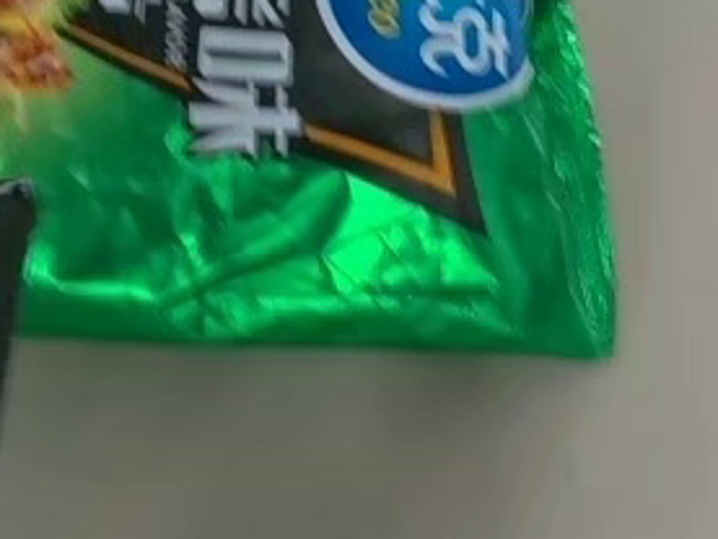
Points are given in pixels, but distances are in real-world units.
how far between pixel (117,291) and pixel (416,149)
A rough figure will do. 47 millimeters.
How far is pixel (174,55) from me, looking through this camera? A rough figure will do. 142 millimeters.
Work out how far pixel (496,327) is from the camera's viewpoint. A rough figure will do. 148 millimeters.
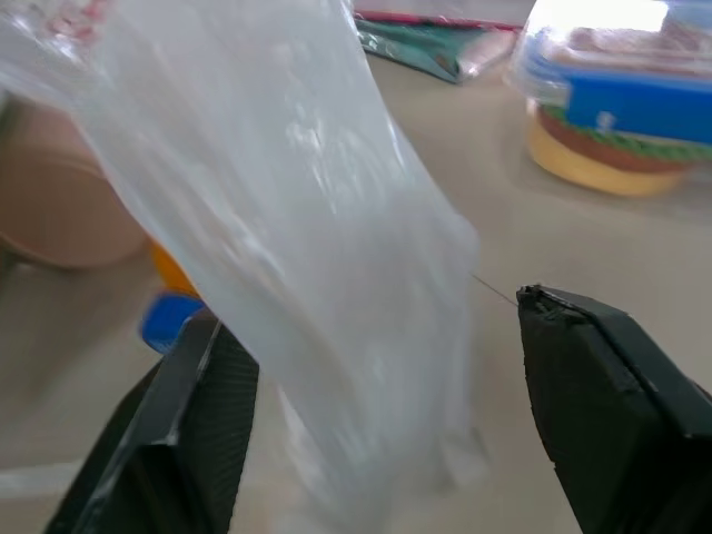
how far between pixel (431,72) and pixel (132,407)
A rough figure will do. 312 millimeters.
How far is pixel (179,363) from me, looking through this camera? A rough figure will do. 65 millimeters.
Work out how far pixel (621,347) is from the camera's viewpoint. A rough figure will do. 66 millimeters.
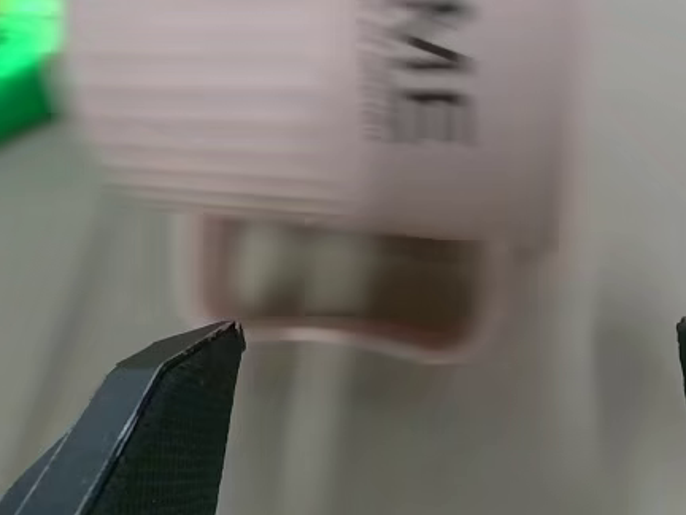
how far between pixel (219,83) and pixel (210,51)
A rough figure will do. 5 millimeters.
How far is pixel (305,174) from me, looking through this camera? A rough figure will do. 108 millimeters.
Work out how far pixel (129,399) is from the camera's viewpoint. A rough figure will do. 71 millimeters.
